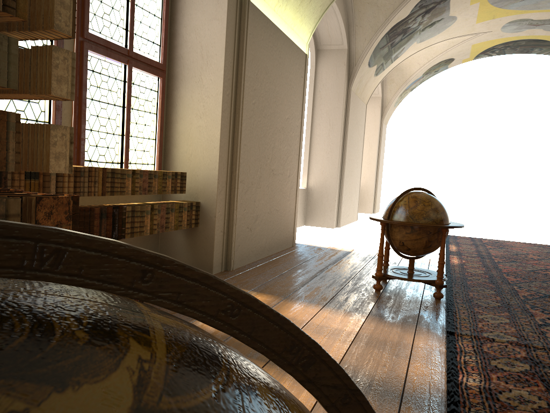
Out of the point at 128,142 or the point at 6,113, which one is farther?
the point at 128,142

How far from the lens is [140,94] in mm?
6308

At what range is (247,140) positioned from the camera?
7341 millimetres

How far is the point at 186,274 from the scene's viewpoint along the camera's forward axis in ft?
1.33

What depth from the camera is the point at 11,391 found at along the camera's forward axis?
25 centimetres

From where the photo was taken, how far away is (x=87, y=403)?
26cm

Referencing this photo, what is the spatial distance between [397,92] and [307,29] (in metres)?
12.6

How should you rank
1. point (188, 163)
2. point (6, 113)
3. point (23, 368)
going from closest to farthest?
point (23, 368)
point (6, 113)
point (188, 163)

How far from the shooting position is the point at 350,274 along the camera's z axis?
296 inches

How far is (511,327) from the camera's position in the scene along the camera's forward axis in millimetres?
5120

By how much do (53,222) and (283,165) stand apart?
6.61 metres

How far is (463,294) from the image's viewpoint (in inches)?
256

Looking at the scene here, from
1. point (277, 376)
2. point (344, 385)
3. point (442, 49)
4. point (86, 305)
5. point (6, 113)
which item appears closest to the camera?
point (86, 305)

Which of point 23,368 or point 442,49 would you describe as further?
point 442,49

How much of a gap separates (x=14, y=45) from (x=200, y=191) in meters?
4.44

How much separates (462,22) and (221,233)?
13.5 metres

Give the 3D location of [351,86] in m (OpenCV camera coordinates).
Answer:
(2.27, -3.85, 14.21)

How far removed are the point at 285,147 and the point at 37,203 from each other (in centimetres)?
681

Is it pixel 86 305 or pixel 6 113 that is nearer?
pixel 86 305

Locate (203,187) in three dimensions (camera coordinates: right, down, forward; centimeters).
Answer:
(-102, -41, 679)

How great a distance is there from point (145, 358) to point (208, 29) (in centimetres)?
689

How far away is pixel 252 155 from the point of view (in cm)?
758

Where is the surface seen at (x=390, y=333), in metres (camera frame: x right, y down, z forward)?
(1.14, 1.16, 4.72)
